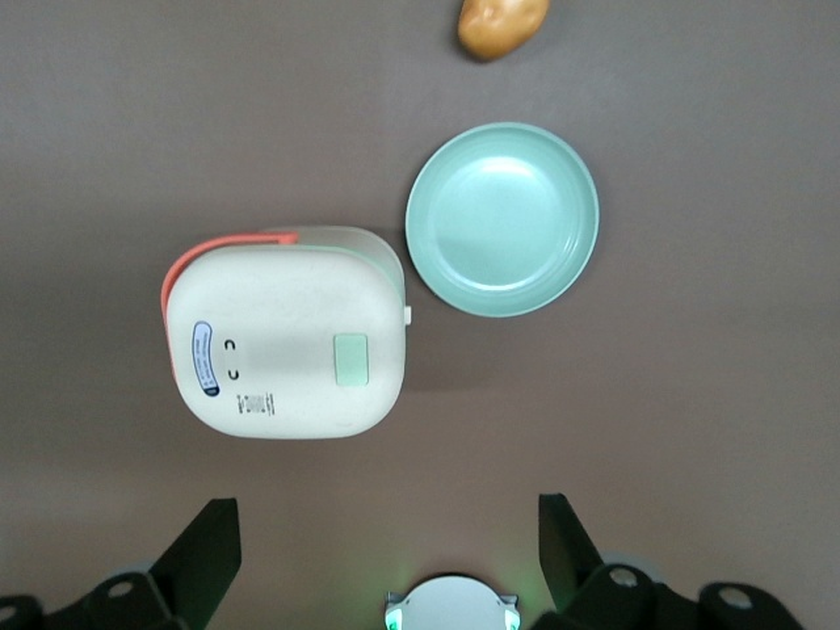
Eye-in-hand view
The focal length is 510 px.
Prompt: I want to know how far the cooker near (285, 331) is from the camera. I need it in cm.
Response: About 39.1cm.

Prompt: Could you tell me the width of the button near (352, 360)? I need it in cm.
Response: About 2.6cm.

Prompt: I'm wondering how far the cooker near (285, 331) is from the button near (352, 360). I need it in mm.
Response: About 56mm.

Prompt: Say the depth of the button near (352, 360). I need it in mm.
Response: About 399mm.

